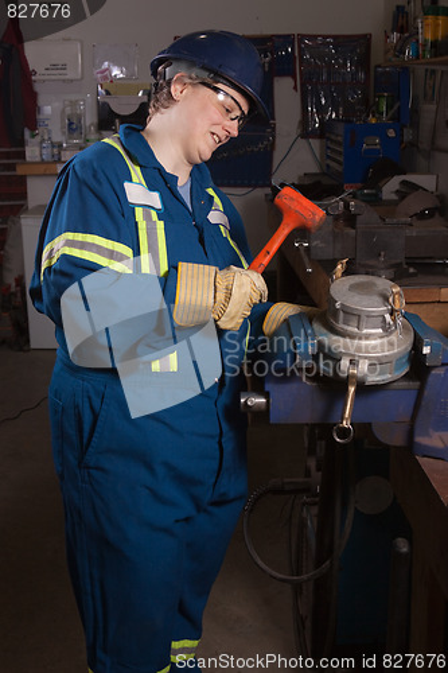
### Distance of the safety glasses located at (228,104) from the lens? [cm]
273.5 centimeters

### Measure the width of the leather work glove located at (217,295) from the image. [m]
0.150 meters

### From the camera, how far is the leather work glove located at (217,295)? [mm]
2576 millimeters

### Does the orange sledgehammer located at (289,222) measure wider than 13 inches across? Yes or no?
no

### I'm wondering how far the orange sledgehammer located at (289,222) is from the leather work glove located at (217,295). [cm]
43.6 centimeters

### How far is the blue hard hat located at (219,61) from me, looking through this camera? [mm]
2673 millimeters

